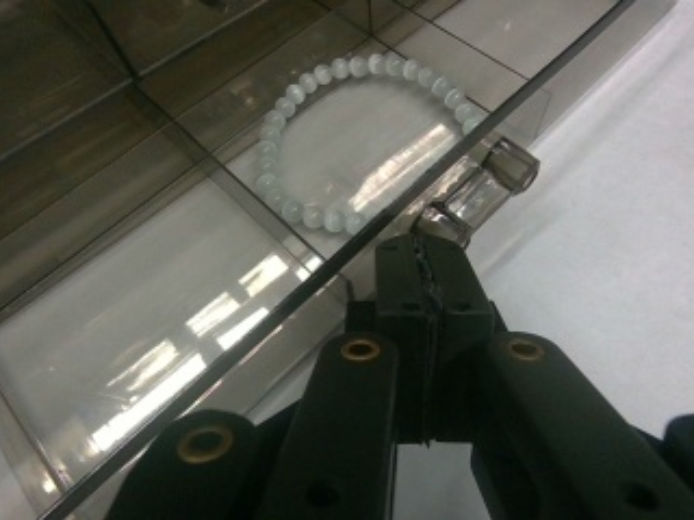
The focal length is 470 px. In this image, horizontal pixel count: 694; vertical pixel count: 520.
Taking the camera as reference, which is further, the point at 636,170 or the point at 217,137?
the point at 217,137

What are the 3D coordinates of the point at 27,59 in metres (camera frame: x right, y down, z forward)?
(-0.061, -0.038, 0.093)

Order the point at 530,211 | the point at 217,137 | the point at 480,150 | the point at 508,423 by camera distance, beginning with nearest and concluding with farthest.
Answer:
the point at 508,423 → the point at 480,150 → the point at 530,211 → the point at 217,137

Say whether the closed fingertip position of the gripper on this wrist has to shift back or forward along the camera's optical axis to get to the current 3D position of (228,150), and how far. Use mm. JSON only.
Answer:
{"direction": "forward", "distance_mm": 29}

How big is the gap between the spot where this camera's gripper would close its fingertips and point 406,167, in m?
0.037

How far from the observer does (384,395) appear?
0.060 m

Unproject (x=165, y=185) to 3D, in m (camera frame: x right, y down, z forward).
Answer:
(-0.052, -0.022, 0.139)

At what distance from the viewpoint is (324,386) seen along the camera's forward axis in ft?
0.203

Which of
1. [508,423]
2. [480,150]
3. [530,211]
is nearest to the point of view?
[508,423]

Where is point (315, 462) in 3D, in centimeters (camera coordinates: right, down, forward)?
(-0.3, 2.2, 5.0)

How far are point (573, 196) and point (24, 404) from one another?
14.6cm

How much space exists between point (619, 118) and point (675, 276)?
0.051 meters

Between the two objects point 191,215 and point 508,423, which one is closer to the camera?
point 508,423

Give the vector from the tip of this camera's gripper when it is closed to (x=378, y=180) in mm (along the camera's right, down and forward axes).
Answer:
(-7, -29, 16)

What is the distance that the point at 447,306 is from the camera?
0.073m

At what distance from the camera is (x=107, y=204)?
0.139 metres

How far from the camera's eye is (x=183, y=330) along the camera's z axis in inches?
4.66

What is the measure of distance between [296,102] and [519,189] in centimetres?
7.9

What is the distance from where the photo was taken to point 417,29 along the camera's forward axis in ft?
0.516

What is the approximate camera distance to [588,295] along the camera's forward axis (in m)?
0.109

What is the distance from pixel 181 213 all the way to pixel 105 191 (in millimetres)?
26

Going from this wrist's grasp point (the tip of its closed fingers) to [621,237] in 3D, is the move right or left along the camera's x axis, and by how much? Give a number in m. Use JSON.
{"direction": "right", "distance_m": 0.054}

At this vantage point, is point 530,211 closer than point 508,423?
No

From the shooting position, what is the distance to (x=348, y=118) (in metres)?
0.144

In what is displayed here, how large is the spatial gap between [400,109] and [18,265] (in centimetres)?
11.6

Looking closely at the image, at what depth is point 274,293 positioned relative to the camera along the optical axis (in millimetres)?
120

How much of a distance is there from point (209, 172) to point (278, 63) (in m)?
0.045
